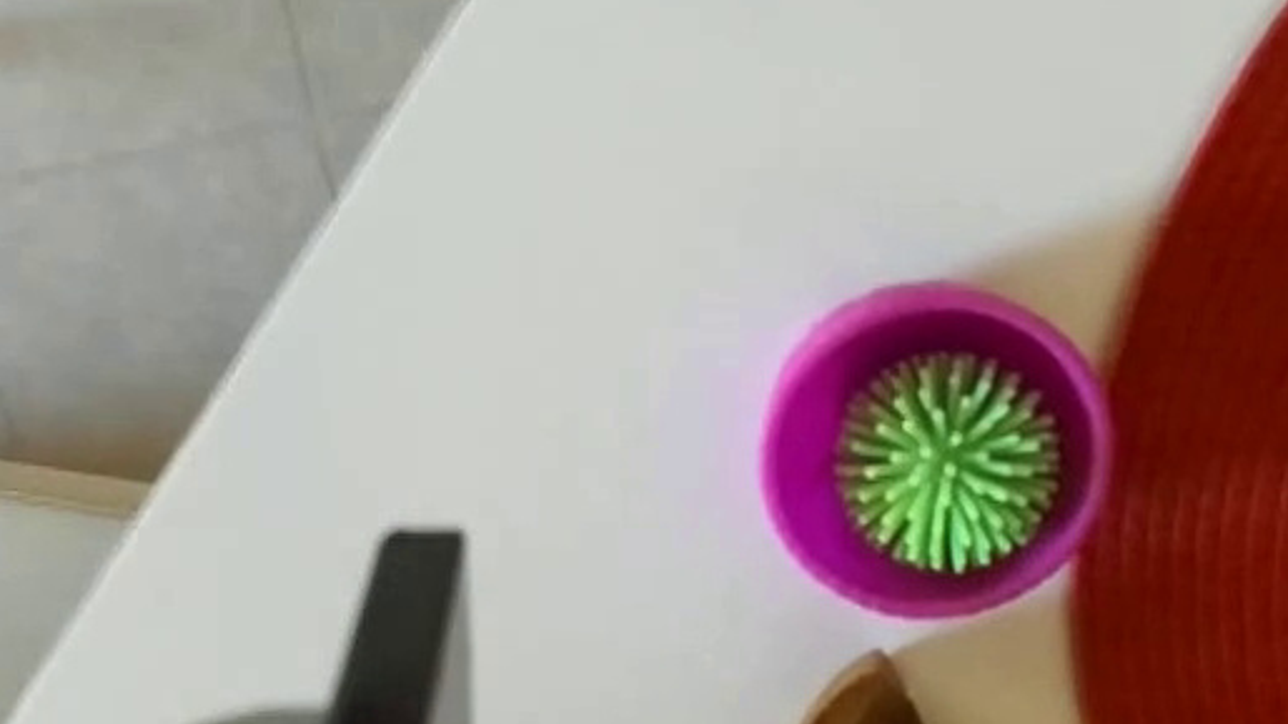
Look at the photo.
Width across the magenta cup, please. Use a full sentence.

The magenta cup measures 5.7cm across.

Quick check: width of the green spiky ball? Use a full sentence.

Width-wise, the green spiky ball comes in at 3.7cm.

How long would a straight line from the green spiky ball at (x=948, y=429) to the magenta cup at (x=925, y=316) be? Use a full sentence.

A string stretched from the green spiky ball at (x=948, y=429) to the magenta cup at (x=925, y=316) would measure 2.0cm.

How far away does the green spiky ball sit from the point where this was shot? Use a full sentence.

Measured from the camera, the green spiky ball is 31.0cm away.

